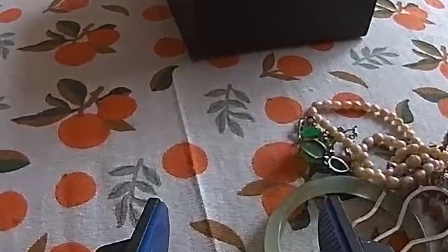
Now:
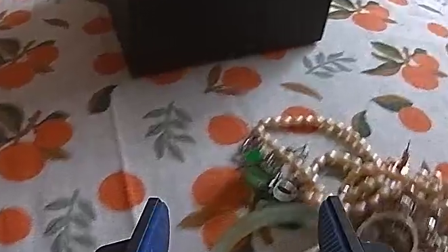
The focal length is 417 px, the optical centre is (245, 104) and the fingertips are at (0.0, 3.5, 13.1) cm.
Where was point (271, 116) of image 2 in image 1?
[322, 99]
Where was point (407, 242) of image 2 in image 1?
out of view
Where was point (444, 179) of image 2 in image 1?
out of view
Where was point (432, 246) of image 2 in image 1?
out of view
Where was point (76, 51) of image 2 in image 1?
[136, 34]
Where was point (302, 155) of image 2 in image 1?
[352, 135]
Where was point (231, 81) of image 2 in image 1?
[285, 68]
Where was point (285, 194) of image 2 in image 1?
[339, 167]
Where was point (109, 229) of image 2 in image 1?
[172, 195]
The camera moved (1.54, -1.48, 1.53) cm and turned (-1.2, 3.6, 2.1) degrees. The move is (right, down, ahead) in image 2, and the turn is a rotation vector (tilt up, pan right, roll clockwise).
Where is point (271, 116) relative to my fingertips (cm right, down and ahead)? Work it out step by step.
Match in image 1: (322, 99)
Lens distortion: small
Corrected for the turn = (322, 99) rotated by (1.2, -3.6, -2.1) degrees = (295, 88)
Shift in y = 88 − 116 = -28 px
Pixels from centre = 88 − 104 = -16 px
Depth = (focal length × move down − pixels from centre × move ahead) / shift = (417 × (-1.48) − (-16) × 1.53) / (-28) = (-617.16 − (-24.48)) / (-28) = -592.68 / (-28) = 21.2 cm
Right of the camera = (x − centre x) × depth / focal length = (271 − 245) × 21.2 / 417 = 1.3 cm
Down from the camera = (y − centre y) × depth / focal length = (116 − 104) × 21.2 / 417 = 0.6 cm
Offset = (right, down, depth) − fingertips = (1.3, 0.6, 21.2) − (0.0, 3.5, 13.1) = (1.3, -2.9, 8.1) cm
Is that point where the fingertips would close? no
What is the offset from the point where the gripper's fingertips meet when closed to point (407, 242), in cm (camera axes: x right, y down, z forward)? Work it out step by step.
Match in image 1: out of view, so can't triangulate
Estimated depth ≈ 15.7 cm
Right of the camera ≈ 6.7 cm
Down from the camera ≈ 5.7 cm
Offset = (right, down, depth) − fingertips = (6.7, 5.7, 15.7) − (0.0, 3.5, 13.1) = (6.7, 2.2, 2.6) cm
Is that point where the fingertips would close? no
